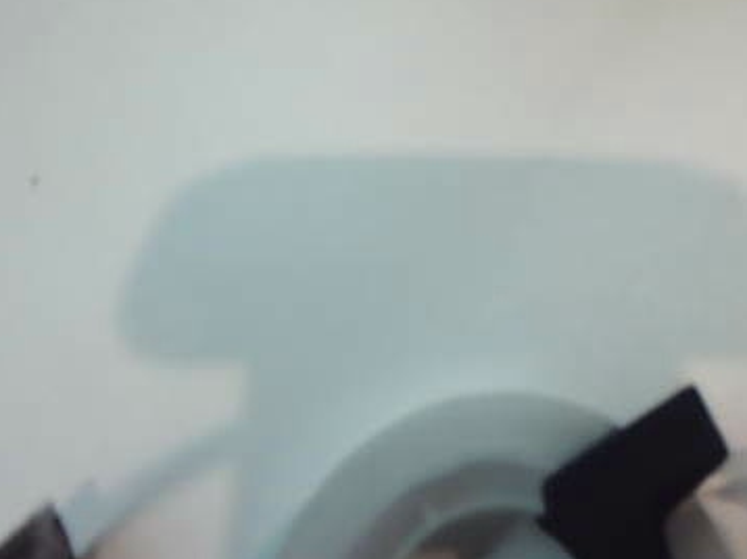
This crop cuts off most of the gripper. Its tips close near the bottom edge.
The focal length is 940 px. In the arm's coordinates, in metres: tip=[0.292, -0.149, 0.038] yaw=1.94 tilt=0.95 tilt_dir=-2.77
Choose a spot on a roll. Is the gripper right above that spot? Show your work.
Roll: pixel (453, 547)
Spot straight below the gripper: (422, 555)
Gap right in the image ≈ 0.003 m
Gap up in the image ≈ 0.001 m
Image right, in the arm's axes = (cos(yaw), sin(yaw)) = (cos(1.94), sin(1.94)) = (-0.361, 0.933)
Image up, in the arm's axes = (-sin(yaw), cos(yaw)) = (-0.933, -0.361)
Move = gap right × image right + gap up × image up = 0.003 × (-0.361, 0.933) + 0.001 × (-0.933, -0.361) = (-0.002, 0.002) m
New position = tip + move = (0.292, -0.149) + (-0.002, 0.002) = (0.290, -0.147) m
Length of the move = √((-0.002)² + 0.002²) = 0.003 m
Lined up (within 0.02 m)? 0.003 < 0.02, so yes
